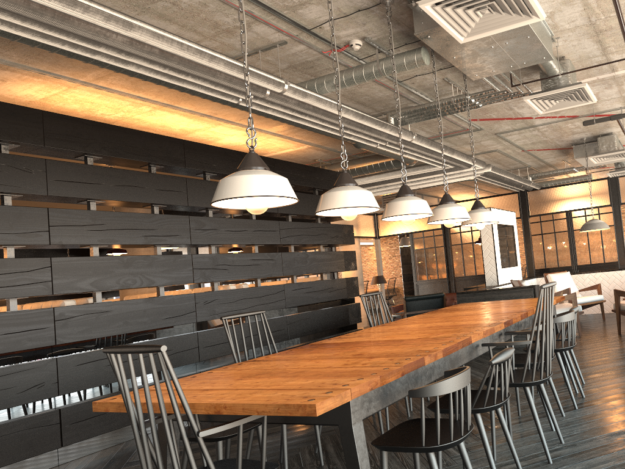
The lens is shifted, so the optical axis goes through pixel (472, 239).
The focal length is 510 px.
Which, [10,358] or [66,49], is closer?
[66,49]

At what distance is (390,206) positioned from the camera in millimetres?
3355

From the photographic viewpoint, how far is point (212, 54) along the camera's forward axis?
3.37 m

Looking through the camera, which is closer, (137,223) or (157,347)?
(157,347)

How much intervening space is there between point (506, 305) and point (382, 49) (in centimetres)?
251

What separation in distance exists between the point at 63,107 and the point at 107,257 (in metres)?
1.75

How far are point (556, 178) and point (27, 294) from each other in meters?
10.3

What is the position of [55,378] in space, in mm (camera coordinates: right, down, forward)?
(-3171, 1058, 3858)

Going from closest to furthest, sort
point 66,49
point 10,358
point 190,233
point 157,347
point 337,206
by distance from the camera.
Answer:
1. point 157,347
2. point 337,206
3. point 66,49
4. point 10,358
5. point 190,233

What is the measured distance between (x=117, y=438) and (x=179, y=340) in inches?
36.4

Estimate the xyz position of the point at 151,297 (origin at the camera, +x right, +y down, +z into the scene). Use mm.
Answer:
(-2926, 528, 4618)

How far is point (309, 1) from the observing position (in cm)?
348

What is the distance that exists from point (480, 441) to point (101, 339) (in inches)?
130

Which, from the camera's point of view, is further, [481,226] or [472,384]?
[472,384]

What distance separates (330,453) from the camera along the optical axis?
11.5 feet

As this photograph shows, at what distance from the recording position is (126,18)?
285cm

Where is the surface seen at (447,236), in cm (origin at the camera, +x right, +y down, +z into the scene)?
(-61, -7, 1203)

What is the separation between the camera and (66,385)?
12.9 ft

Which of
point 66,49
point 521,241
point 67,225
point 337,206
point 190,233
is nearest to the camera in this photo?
point 337,206

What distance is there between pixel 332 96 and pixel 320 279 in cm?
274

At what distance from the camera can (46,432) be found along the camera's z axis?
3.77 m

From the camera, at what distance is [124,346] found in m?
1.77

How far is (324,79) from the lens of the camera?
4394 mm
